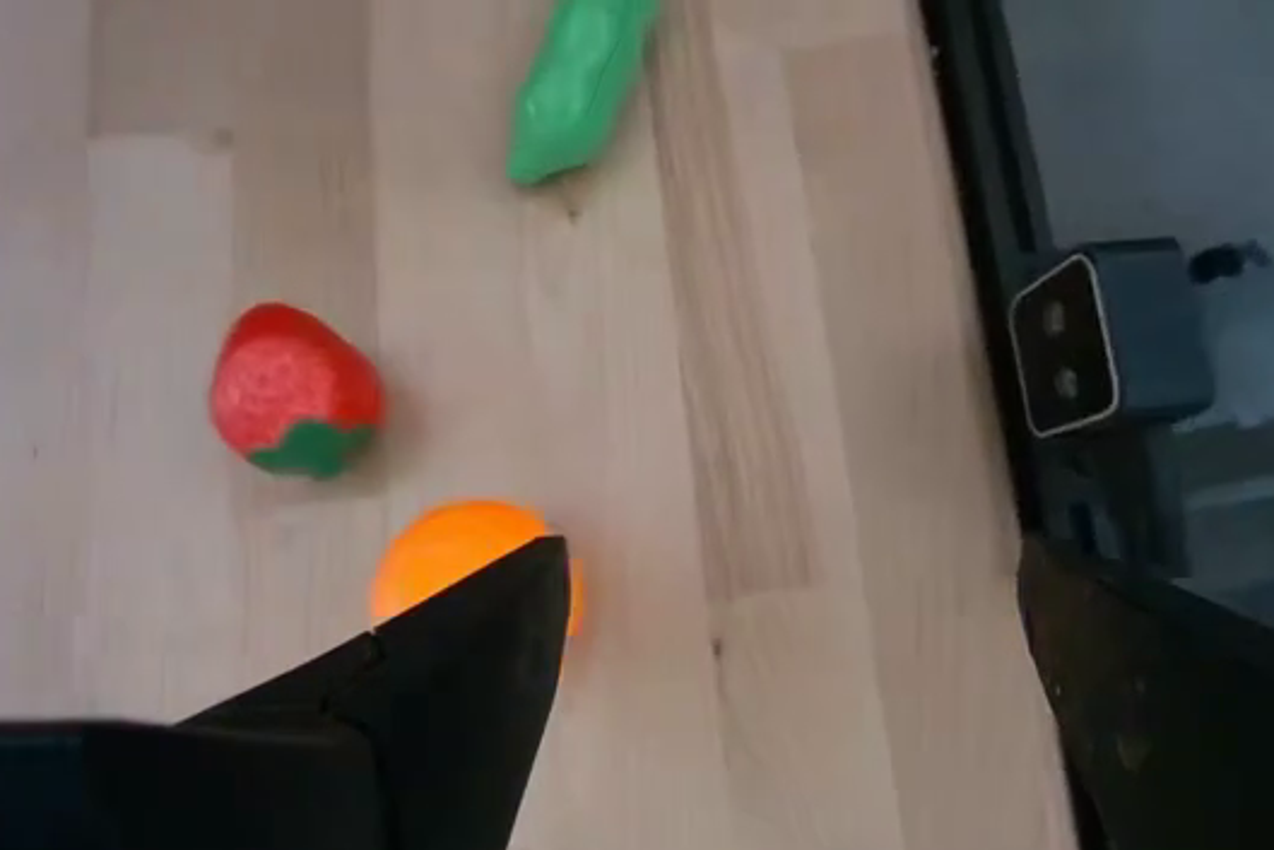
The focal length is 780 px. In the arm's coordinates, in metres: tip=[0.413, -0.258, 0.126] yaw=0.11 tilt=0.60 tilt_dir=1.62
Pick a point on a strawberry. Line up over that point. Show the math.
Strawberry: pixel (292, 393)
Spot straight below the gripper: (726, 611)
Gap right in the image ≈ -0.115 m
Gap up in the image ≈ 0.054 m
Image right, in the arm's axes = (cos(yaw), sin(yaw)) = (cos(0.11), sin(0.11)) = (0.994, 0.110)
Image up, in the arm's axes = (-sin(yaw), cos(yaw)) = (-0.110, 0.994)
Move = gap right × image right + gap up × image up = -0.115 × (0.994, 0.110) + 0.054 × (-0.110, 0.994) = (-0.120, 0.041) m
Target = tip + move = (0.413, -0.258) + (-0.120, 0.041) = (0.293, -0.217) m
Length of the move = √((-0.120)² + 0.041²) = 0.127 m
Lined up already (within 0.02 m)? 0.127 ≥ 0.02, so no
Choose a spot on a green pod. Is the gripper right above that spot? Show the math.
Green pod: pixel (579, 90)
Spot straight below the gripper: (726, 611)
Gap right in the image ≈ -0.045 m
Gap up in the image ≈ 0.154 m
Image right, in the arm's axes = (cos(yaw), sin(yaw)) = (cos(0.11), sin(0.11)) = (0.994, 0.110)
Image up, in the arm's axes = (-sin(yaw), cos(yaw)) = (-0.110, 0.994)
Move = gap right × image right + gap up × image up = -0.045 × (0.994, 0.110) + 0.154 × (-0.110, 0.994) = (-0.062, 0.148) m
Target = tip + move = (0.413, -0.258) + (-0.062, 0.148) = (0.351, -0.110) m
Length of the move = √((-0.062)² + 0.148²) = 0.160 m
Lined up (within 0.02 m)? 0.160 ≥ 0.02, so no
